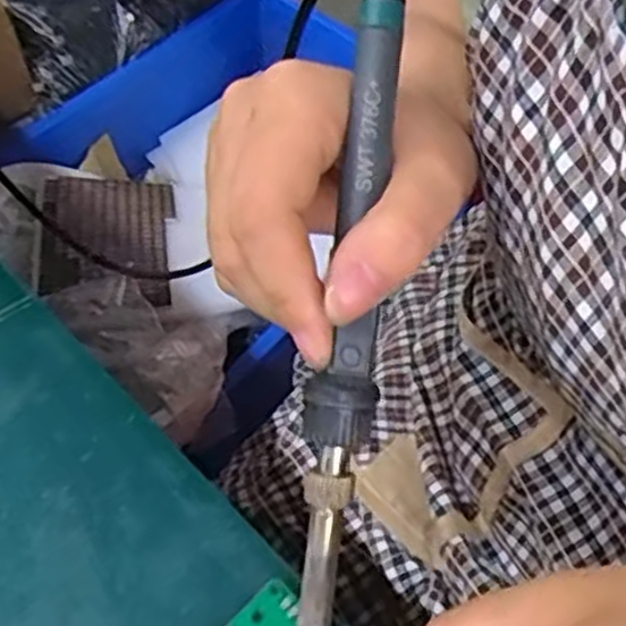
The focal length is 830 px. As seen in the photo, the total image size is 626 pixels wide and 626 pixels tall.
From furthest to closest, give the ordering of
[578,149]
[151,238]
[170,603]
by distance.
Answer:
[151,238] → [170,603] → [578,149]

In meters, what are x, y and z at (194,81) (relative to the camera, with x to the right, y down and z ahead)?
(-0.159, -0.315, 1.113)

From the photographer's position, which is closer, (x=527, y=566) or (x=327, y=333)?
(x=327, y=333)

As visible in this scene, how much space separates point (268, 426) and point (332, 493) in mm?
272

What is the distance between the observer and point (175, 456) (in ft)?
0.890

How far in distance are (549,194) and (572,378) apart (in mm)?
56

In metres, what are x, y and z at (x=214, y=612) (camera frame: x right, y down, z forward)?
(-0.027, 0.084, 0.248)

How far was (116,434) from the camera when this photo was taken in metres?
0.273

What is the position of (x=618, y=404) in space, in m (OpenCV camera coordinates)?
(0.080, 0.024, 0.215)

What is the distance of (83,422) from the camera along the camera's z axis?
0.901ft

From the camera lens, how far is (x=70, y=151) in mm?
1025

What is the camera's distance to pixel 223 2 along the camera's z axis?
3.564ft

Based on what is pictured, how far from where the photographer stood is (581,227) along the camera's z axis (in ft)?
0.676

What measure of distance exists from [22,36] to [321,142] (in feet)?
2.905

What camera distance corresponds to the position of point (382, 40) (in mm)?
216

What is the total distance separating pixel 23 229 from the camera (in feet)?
2.781

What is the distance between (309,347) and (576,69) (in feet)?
0.316

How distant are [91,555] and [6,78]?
86.1cm

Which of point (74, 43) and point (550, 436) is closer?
point (550, 436)

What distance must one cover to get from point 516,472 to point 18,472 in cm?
17.9

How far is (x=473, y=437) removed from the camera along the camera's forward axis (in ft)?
1.135

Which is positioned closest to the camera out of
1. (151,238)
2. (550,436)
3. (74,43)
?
(550,436)

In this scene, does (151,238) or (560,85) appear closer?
(560,85)
